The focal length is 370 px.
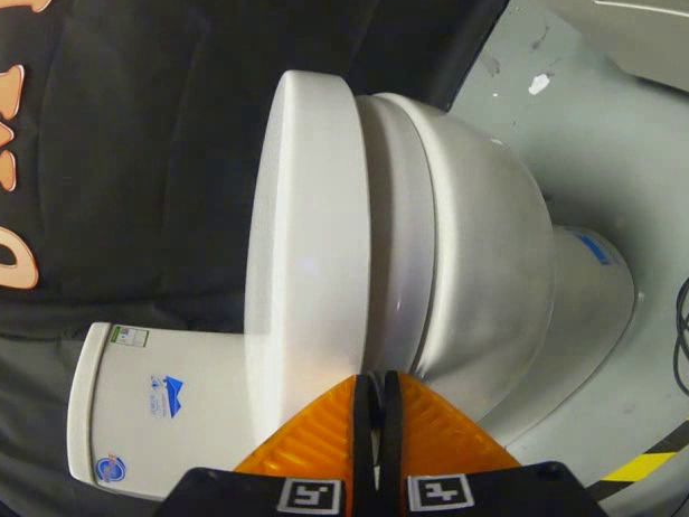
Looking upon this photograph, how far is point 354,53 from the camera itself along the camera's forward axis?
0.780 m

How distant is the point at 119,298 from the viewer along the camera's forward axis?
1184 mm

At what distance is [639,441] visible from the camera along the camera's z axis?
25.7 cm

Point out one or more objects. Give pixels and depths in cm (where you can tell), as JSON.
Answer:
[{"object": "bowl", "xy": [483, 254]}, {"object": "yellow-and-black tape strip", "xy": [652, 464]}, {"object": "seat", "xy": [393, 245]}, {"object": "grey floor", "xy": [634, 156], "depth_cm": 33.6}, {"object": "tank", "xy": [153, 411], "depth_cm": 44.8}]

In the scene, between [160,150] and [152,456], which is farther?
[160,150]

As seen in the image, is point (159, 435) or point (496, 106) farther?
point (496, 106)

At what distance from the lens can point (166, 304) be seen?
126.5 cm

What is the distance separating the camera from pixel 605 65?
1.186 feet

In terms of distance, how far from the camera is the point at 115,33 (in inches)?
22.86

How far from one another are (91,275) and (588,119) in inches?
57.46

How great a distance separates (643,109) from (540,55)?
0.899 feet

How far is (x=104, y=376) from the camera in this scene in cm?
46.4

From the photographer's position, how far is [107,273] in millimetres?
1094

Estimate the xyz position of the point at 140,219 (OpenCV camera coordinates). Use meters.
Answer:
(-0.620, -0.122, 0.982)

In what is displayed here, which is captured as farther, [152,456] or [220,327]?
[220,327]

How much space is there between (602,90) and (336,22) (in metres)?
0.642

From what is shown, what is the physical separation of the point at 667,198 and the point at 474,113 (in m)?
0.486

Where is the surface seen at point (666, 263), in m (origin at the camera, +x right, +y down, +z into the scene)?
(0.354, 0.014, 0.291)
